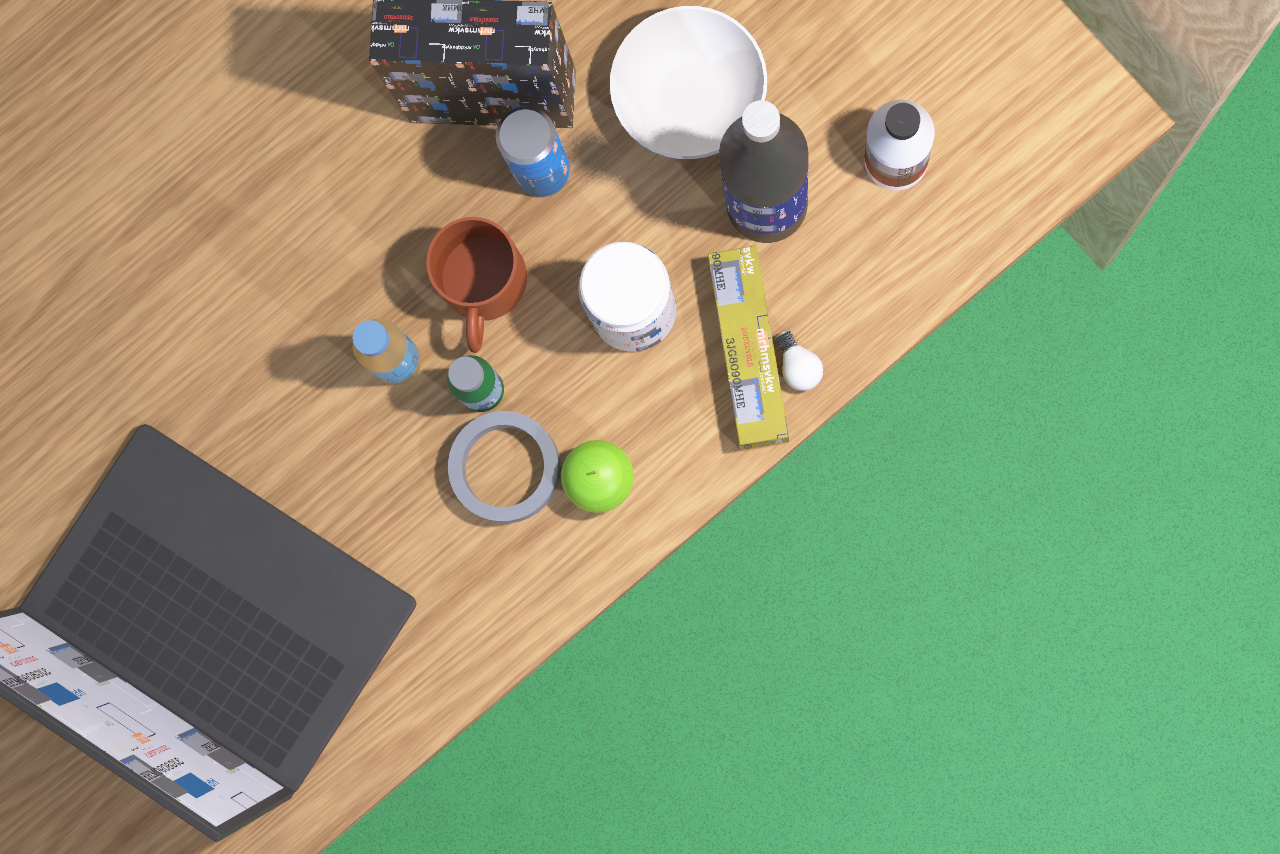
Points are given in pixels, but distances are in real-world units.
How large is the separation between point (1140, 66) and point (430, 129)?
0.692m

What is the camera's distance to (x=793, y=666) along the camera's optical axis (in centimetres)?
282.9

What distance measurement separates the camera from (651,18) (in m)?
2.060

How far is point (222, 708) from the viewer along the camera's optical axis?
2.045 m

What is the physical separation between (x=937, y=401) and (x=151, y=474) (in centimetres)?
114.5

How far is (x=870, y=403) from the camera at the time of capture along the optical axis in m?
2.863

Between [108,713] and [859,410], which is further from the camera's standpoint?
[859,410]

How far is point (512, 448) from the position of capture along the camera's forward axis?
2.068 m

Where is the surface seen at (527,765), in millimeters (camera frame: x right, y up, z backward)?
(-143, -430, -2837)

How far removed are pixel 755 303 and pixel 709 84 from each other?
0.222 metres

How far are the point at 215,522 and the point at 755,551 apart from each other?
0.954m

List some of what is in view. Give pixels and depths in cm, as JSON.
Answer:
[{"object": "bulb", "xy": [799, 363], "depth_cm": 202.2}, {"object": "box", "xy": [472, 59], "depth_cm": 190.1}]

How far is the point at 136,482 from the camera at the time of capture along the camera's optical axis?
2.077 meters

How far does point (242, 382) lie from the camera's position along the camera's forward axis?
209.4cm

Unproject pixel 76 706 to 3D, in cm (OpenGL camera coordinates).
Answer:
(-48.5, -24.1, -192.3)

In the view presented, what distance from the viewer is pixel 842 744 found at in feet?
9.226

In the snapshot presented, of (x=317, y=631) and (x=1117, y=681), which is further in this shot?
(x=1117, y=681)

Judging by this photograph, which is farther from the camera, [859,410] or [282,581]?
[859,410]
